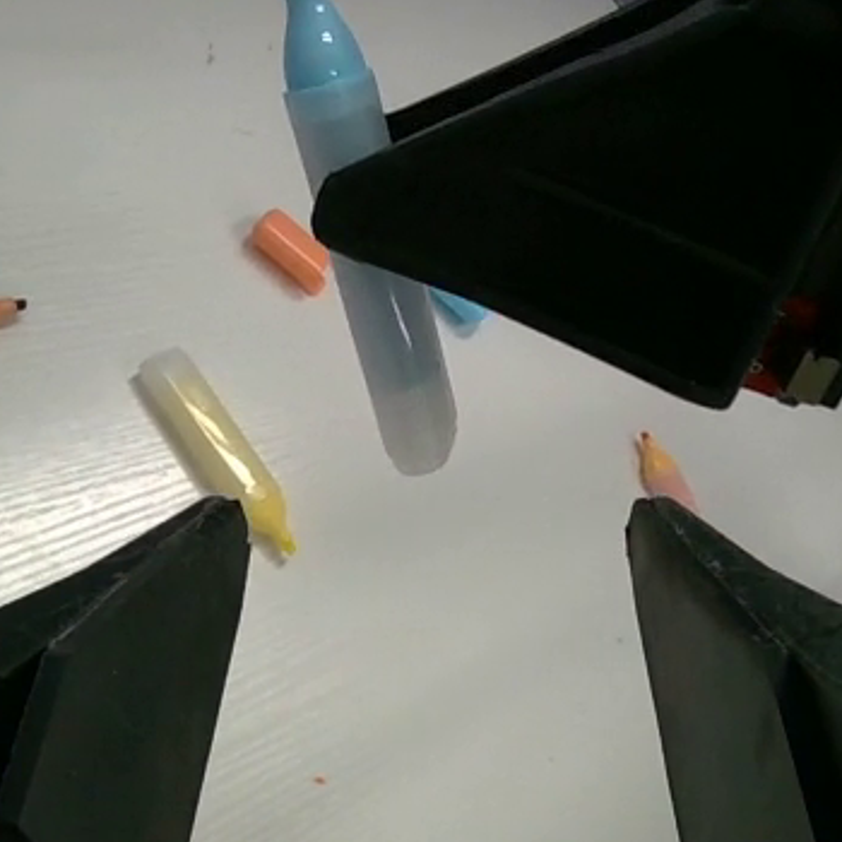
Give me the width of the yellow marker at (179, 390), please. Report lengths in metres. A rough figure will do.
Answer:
It measures about 0.03 metres.
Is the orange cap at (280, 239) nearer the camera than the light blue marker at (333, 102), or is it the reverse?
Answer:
The light blue marker is nearer.
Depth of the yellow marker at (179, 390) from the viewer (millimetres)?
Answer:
About 398 millimetres from the camera.
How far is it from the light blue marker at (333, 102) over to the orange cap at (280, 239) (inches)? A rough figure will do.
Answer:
Around 12 inches.
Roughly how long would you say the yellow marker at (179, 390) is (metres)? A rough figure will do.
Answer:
Around 0.10 metres, longest side.
